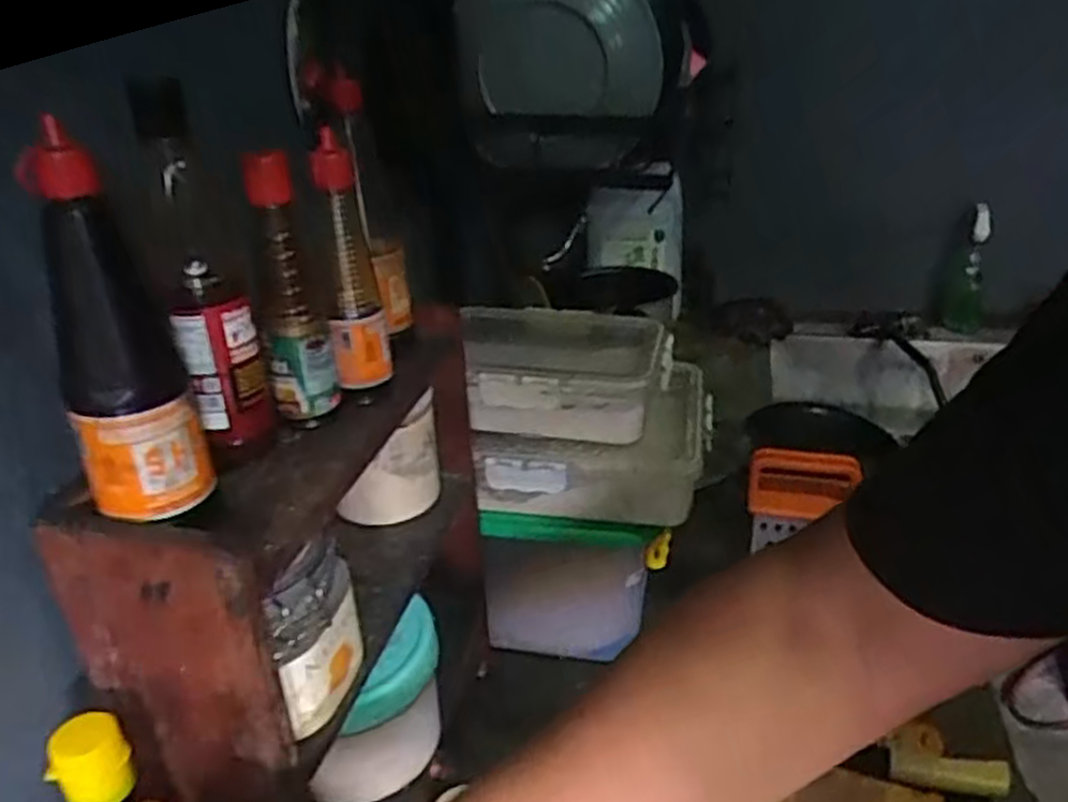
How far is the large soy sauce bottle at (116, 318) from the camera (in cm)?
37.0
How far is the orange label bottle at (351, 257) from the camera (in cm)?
49.5
